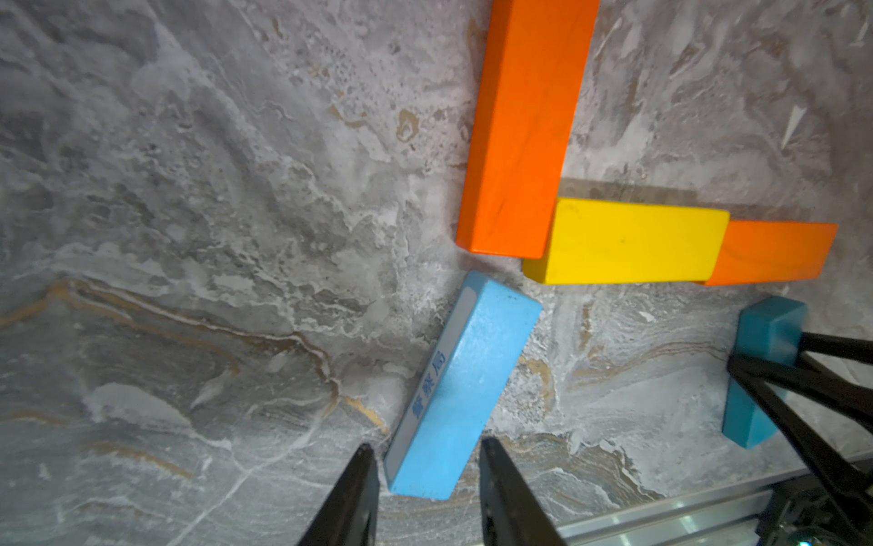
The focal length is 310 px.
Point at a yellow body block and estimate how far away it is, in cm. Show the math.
Position in the image: (610, 243)
Opposite edges: (623, 282), (628, 203)
Apparent span = √((628 − 623)² + (282 − 203)²) = 79 px
Physical span ≈ 2.9 cm
Distance = focal length × physical span ÷ apparent span = 310 × 2.9 ÷ 79 = 11.4 cm
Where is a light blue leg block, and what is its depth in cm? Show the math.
Position in the image: (492, 319)
Opposite edges: (412, 496), (507, 287)
Apparent span = √((507 − 412)² + (496 − 287)²) = 230 px
Physical span ≈ 8.5 cm
Distance = focal length × physical span ÷ apparent span = 310 × 8.5 ÷ 230 = 11.5 cm
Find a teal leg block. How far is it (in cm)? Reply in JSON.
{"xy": [771, 321], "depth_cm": 16.5}
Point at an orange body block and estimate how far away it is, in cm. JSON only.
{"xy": [541, 32], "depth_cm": 8.8}
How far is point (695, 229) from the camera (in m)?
0.126
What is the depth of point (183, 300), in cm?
9.2
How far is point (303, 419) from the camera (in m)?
0.114
